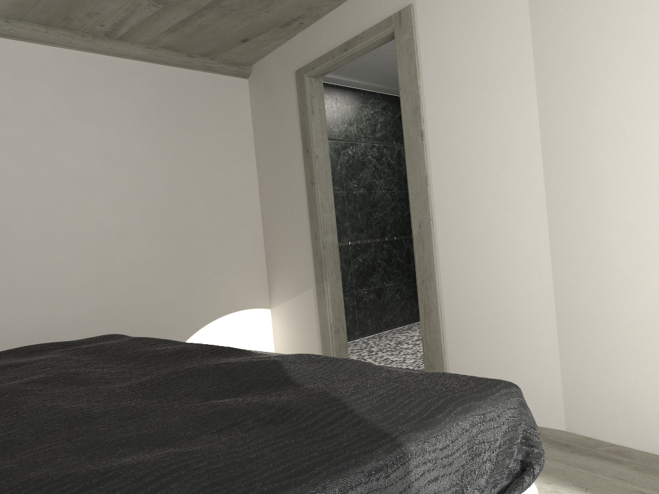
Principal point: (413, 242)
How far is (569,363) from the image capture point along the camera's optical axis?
9.62 ft

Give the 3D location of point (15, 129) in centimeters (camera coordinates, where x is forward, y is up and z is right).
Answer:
(384, 77, -272)

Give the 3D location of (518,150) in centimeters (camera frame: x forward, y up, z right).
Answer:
(304, 50, 57)

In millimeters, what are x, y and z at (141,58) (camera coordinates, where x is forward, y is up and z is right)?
(4487, 1474, -2174)

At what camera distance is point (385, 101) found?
22.0ft

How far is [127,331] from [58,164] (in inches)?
51.9

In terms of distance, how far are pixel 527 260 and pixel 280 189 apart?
8.81 feet

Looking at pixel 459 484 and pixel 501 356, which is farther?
pixel 501 356

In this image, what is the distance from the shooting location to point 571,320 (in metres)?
2.90

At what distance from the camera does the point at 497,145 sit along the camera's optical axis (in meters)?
3.12

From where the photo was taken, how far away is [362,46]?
3.85m

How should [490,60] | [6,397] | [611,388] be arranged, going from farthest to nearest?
1. [490,60]
2. [611,388]
3. [6,397]

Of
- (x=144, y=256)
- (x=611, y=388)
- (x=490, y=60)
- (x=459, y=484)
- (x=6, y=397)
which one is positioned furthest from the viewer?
(x=144, y=256)

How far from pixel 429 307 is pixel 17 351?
212 centimetres

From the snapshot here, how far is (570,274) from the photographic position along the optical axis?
9.45 ft

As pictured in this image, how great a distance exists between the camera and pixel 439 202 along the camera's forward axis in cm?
341

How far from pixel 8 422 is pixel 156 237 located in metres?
3.51

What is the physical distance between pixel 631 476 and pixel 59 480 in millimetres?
2230

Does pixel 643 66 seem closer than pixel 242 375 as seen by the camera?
No

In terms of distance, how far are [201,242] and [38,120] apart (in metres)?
1.47

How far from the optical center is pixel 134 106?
4.46m

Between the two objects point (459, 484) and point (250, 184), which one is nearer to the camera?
point (459, 484)

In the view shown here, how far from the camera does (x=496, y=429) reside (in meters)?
1.14
